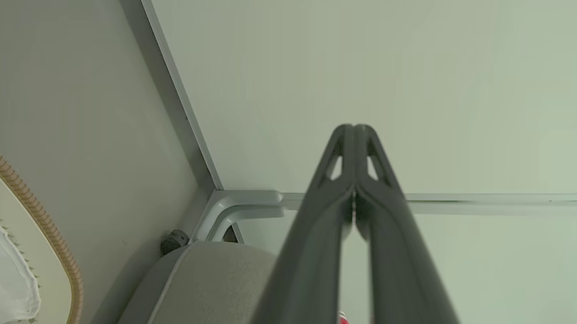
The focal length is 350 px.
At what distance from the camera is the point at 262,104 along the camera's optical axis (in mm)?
783

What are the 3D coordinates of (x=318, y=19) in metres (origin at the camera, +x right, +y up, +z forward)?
(0.055, 0.267, 0.624)

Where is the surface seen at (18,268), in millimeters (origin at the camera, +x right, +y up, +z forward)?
(-313, -123, 462)

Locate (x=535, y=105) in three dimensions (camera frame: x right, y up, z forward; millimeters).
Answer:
(510, 114, 641)

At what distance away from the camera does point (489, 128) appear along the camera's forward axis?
2.314 ft

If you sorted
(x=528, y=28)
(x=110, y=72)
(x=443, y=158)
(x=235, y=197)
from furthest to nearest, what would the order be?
(x=235, y=197), (x=443, y=158), (x=110, y=72), (x=528, y=28)

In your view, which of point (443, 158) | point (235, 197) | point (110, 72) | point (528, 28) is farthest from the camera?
point (235, 197)

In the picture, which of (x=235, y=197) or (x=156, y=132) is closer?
(x=156, y=132)

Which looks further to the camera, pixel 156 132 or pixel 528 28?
pixel 156 132

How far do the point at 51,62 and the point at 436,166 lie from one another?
78.4cm

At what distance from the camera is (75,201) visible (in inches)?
25.65

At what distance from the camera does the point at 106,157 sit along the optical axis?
27.94 inches

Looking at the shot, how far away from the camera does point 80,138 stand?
0.652 m

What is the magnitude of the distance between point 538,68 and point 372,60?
1.061ft

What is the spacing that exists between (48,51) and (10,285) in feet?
1.119

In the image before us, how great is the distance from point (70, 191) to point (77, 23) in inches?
11.28

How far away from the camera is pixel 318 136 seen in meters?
0.815

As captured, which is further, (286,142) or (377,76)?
(286,142)

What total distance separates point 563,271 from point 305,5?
108.0 cm

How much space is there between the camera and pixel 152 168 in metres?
0.843

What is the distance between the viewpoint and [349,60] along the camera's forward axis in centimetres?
66.6

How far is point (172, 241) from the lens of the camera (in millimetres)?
895

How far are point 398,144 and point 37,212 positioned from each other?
2.120ft
